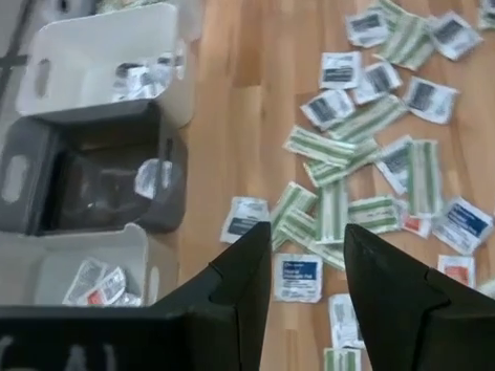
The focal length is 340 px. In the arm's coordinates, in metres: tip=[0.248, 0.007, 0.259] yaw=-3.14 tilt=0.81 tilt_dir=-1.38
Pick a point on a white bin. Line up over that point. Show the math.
White bin: pixel (22, 266)
Where the gripper would land: (342, 311)
Gap right in the image ≈ -0.357 m
Gap up in the image ≈ 0.050 m
Image right, in the arm's axes = (cos(yaw), sin(yaw)) = (cos(-3.14), sin(-3.14)) = (-1.000, -0.002)
Image up, in the arm's axes = (-sin(yaw), cos(yaw)) = (0.002, -1.000)
Move = gap right × image right + gap up × image up = -0.357 × (-1.000, -0.002) + 0.050 × (0.002, -1.000) = (0.357, -0.049) m
New position = tip + move = (0.248, 0.007) + (0.357, -0.049) = (0.605, -0.042) m
Length of the move = √(0.357² + (-0.049)²) = 0.360 m
Lined up before the move (within 0.02 m)? 0.360 ≥ 0.02, so no
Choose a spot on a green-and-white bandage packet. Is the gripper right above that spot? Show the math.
Green-and-white bandage packet: pixel (325, 150)
Where the gripper would land: (342, 311)
Gap right in the image ≈ -0.006 m
Gap up in the image ≈ 0.175 m
Image right, in the arm's axes = (cos(yaw), sin(yaw)) = (cos(-3.14), sin(-3.14)) = (-1.000, -0.002)
Image up, in the arm's axes = (-sin(yaw), cos(yaw)) = (0.002, -1.000)
Move = gap right × image right + gap up × image up = -0.006 × (-1.000, -0.002) + 0.175 × (0.002, -1.000) = (0.006, -0.175) m
New position = tip + move = (0.248, 0.007) + (0.006, -0.175) = (0.254, -0.168) m
Length of the move = √(0.006² + (-0.175)²) = 0.175 m
Lined up (within 0.02 m)? 0.175 ≥ 0.02, so no
